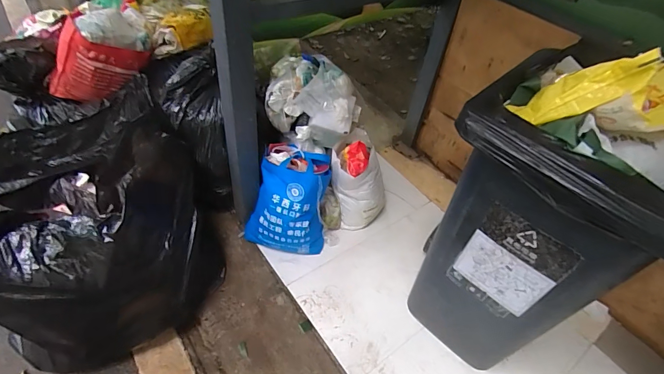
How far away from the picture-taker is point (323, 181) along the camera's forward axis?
135.8 cm

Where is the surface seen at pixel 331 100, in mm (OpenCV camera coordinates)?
(-1, -357, 1532)

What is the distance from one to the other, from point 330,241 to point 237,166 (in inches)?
20.03

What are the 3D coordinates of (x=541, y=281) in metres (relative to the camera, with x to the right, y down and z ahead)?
(0.491, 0.222, 0.863)

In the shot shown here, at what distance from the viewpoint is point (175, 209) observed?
1.233m

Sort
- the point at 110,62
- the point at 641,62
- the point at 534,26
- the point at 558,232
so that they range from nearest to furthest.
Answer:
the point at 641,62 < the point at 558,232 < the point at 534,26 < the point at 110,62

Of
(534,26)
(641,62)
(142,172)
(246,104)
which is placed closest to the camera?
(641,62)

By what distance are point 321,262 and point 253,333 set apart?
14.65 inches

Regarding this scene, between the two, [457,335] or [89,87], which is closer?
[457,335]

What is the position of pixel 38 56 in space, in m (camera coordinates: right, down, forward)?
(-1.566, -0.696, 1.997)

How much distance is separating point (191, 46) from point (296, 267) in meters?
1.414

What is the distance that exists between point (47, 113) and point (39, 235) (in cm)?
140.2

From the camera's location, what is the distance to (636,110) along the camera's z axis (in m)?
0.621

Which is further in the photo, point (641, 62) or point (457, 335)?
point (457, 335)

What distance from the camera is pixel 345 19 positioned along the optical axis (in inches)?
55.76

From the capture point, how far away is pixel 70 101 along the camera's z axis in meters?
1.975

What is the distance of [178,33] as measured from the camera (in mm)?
2091

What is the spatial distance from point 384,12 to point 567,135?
104.9 centimetres

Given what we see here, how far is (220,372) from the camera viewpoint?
1.349 metres

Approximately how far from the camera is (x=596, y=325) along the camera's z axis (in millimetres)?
1473

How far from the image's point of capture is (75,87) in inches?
76.66

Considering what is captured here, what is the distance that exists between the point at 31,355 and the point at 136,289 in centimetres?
47.3

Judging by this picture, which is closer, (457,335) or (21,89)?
(457,335)
